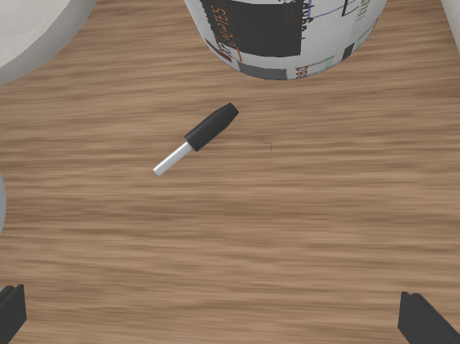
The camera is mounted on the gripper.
jaw tip to the plug distance (mm): 64
jaw tip to the surface at column 278, row 159 distance (mm): 64
jaw tip to the surface at column 32, row 121 distance (mm): 117
